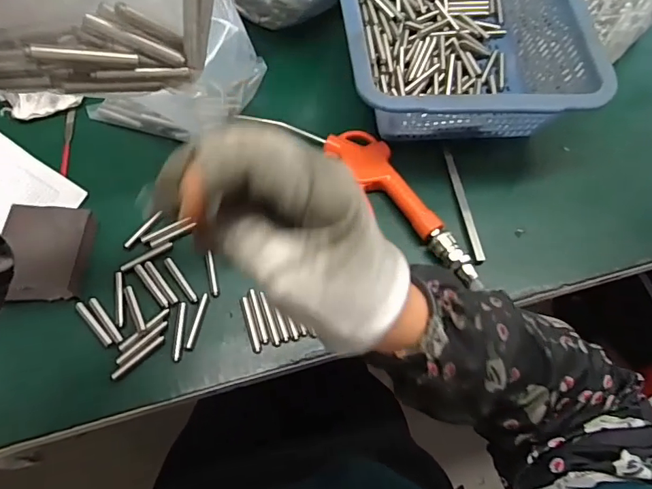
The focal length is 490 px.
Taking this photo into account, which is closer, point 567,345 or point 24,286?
point 567,345

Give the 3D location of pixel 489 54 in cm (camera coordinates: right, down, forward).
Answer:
(18.6, -21.7, 55.2)

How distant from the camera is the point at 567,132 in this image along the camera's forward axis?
519mm

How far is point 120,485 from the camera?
0.683m

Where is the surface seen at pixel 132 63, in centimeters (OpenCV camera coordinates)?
(-9.9, -9.2, 24.7)

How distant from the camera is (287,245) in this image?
181 mm

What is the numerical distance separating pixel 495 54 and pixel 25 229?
0.511m

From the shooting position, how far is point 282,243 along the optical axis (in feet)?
0.596

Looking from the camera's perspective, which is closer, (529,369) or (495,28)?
(529,369)

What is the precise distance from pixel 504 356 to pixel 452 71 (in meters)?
0.380

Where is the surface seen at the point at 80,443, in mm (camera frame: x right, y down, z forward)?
(-353, 287, 702)

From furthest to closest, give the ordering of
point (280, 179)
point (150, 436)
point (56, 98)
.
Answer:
1. point (150, 436)
2. point (56, 98)
3. point (280, 179)

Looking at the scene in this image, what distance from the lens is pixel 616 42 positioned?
1.795 ft

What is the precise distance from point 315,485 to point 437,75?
467 mm

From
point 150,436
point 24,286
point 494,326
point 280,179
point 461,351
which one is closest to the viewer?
point 280,179

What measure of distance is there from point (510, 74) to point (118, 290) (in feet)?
1.565

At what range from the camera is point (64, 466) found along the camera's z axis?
2.260 ft

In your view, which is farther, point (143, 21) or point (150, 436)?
point (150, 436)

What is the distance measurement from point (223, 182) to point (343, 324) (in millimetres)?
74

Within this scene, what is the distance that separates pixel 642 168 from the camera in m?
0.539

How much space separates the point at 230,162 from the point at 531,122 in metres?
0.400

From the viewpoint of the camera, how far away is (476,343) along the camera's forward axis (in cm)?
23.1

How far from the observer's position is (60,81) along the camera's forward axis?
0.244 metres
